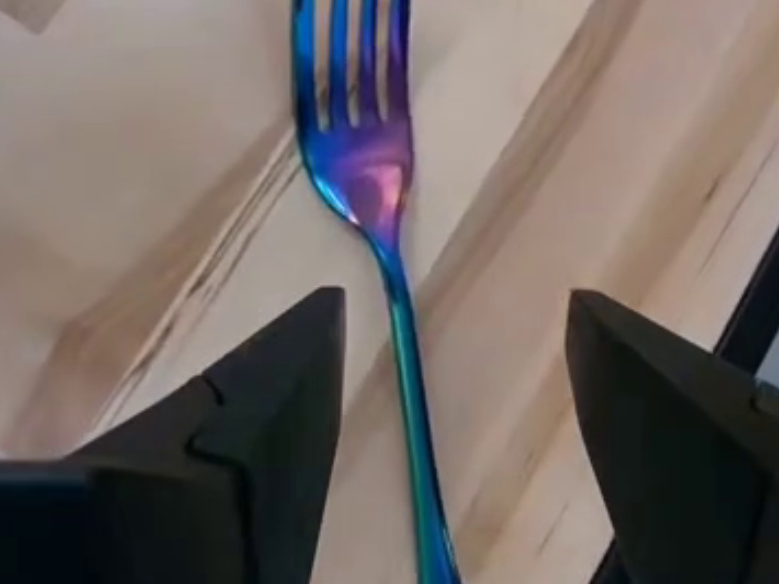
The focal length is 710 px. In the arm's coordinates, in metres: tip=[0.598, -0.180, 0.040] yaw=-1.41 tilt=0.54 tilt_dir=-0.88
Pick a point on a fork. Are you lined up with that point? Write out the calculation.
Fork: at (365, 176)
Spot straight below the gripper: (357, 277)
Gap right in the image ~ 0.001 m
Gap up in the image ~ 0.021 m
Image right, in the arm's axes = (cos(yaw), sin(yaw)) = (cos(-1.41), sin(-1.41)) = (0.160, -0.987)
Image up, in the arm's axes = (-sin(yaw), cos(yaw)) = (0.987, 0.160)
Move = gap right * image right + gap up * image up = 0.001 * (0.160, -0.987) + 0.021 * (0.987, 0.160) = (0.021, 0.002) m
Target = tip + move = (0.598, -0.180) + (0.021, 0.002) = (0.619, -0.178) m
Length of the move = sqrt(0.021**2 + 0.002**2) = 0.021 m
Lined up (within 0.02 m)? 0.021 >= 0.02, so no
